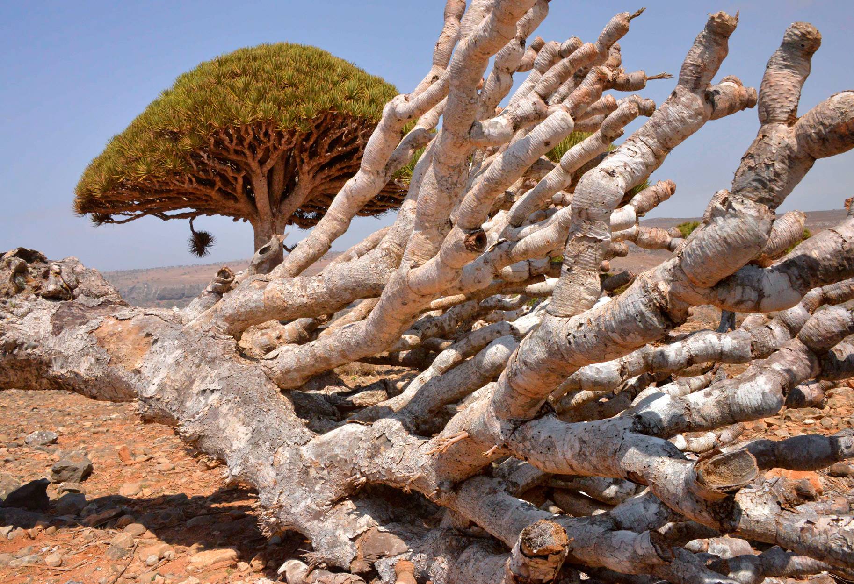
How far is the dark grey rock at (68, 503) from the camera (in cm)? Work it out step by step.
Edge pixels: (53, 503), (87, 503)
Actual size ≈ 27.3 cm
Size in pixels = 87 - 53 = 34 px
Focal length ≈ 570 px
Depth = focal length × actual size / size in pixels = 570 × 27.3 / 34 = 457.7 cm
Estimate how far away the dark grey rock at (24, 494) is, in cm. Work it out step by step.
Edge pixels: (2, 501), (49, 501)
Actual size ≈ 37.1 cm
Size in pixels = 49 - 2 = 47 px
Depth = focal length × actual size / size in pixels = 570 × 37.1 / 47 = 449.9 cm
